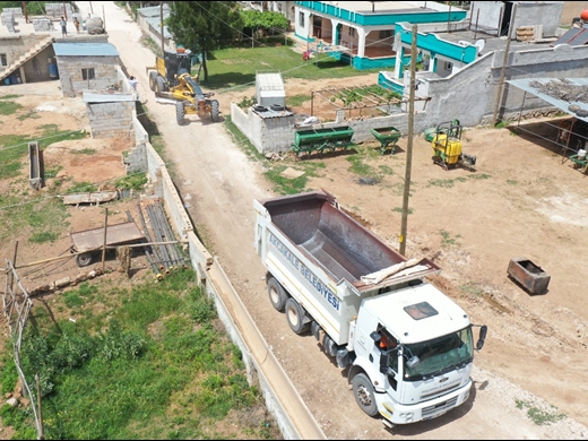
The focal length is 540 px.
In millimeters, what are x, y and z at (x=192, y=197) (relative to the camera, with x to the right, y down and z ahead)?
(-4104, -939, 21864)

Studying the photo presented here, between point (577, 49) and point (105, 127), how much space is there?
2637 cm

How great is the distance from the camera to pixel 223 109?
31803 mm

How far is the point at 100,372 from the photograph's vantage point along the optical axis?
45.0 ft

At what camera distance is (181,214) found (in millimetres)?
18929

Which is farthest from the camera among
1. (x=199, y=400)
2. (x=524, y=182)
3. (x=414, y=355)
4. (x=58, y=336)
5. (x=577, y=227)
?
(x=524, y=182)

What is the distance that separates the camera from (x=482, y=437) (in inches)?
457

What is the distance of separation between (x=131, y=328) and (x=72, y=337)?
5.18ft

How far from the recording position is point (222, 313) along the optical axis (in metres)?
15.3

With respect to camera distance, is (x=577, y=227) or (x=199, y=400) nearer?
(x=199, y=400)

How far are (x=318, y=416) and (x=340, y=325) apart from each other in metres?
2.10

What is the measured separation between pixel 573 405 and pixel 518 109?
2201 cm

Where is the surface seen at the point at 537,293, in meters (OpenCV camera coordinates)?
(7.32, 2.19, 16.46)

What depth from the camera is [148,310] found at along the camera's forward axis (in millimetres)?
15967

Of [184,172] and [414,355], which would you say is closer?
[414,355]

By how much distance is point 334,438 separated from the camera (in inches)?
460

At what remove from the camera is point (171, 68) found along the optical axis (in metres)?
33.6

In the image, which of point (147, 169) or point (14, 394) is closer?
point (14, 394)

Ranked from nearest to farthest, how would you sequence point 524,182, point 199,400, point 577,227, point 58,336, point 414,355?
point 414,355 → point 199,400 → point 58,336 → point 577,227 → point 524,182

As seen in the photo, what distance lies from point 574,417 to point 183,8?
3061 cm

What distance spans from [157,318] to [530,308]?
35.8ft

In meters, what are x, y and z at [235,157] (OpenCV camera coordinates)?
(-2.74, -2.94, 25.37)

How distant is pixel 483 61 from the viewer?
94.3 feet
